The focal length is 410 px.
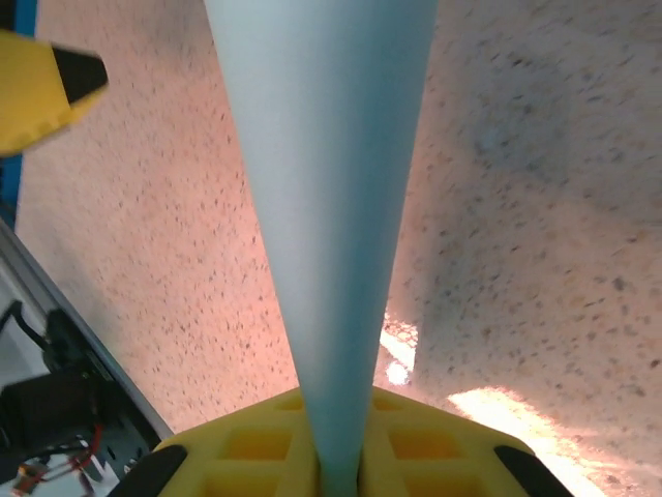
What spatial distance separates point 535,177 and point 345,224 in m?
0.133

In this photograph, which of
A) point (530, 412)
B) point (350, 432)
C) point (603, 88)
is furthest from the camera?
point (530, 412)

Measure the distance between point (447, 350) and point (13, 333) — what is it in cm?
51.2

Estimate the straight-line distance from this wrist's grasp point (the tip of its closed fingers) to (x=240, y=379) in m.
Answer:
0.190

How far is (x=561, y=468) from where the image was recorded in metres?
0.160

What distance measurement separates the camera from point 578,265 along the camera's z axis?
0.495 feet

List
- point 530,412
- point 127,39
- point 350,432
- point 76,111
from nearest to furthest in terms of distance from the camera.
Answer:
1. point 350,432
2. point 530,412
3. point 76,111
4. point 127,39

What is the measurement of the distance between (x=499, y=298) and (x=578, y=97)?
81 mm

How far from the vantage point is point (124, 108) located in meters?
0.317

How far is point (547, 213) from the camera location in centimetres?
15.5

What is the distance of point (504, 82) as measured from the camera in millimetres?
160

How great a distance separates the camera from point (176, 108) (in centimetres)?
28.0

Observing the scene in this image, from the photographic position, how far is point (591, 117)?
0.474 ft

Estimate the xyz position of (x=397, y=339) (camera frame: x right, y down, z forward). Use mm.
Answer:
(32, 42, 197)

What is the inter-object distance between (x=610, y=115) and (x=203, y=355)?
26.8 centimetres

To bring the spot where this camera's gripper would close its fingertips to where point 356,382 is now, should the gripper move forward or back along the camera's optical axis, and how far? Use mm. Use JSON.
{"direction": "back", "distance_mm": 33}

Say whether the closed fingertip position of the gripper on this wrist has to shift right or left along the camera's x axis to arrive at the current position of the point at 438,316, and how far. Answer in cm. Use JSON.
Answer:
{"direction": "right", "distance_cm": 4.7}

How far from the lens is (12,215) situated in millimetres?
473

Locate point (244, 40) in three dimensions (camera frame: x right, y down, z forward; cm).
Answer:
(-1.0, -2.5, 4.7)

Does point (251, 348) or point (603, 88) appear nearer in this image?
point (603, 88)

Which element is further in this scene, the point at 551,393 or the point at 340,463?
the point at 551,393

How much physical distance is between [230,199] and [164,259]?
8.6 cm

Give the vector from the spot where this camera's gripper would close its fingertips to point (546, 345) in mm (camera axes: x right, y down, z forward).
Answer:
(84, 2, 67)

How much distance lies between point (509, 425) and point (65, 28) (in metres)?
0.459

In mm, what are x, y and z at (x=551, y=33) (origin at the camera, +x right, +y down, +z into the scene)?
(82, -82, 149)

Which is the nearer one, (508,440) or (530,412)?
(508,440)

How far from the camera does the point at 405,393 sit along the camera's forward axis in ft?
0.647
